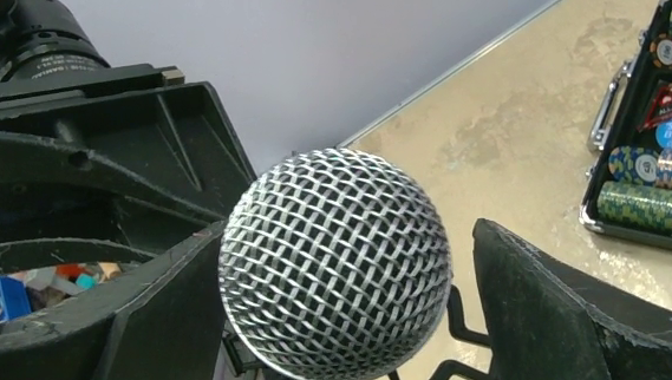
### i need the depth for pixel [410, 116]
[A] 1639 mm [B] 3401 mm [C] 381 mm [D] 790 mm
D

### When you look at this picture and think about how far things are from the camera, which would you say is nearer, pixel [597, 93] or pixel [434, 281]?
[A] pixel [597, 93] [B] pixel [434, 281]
B

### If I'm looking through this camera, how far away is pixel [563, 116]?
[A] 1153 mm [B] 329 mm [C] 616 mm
C

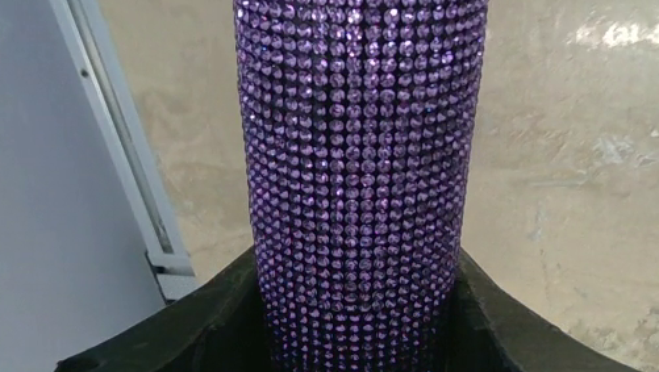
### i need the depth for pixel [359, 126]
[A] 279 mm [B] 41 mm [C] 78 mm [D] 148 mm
C

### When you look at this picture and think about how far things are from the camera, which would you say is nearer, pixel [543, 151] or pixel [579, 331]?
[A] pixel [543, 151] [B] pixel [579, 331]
A

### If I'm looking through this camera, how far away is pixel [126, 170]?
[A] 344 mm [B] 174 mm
A

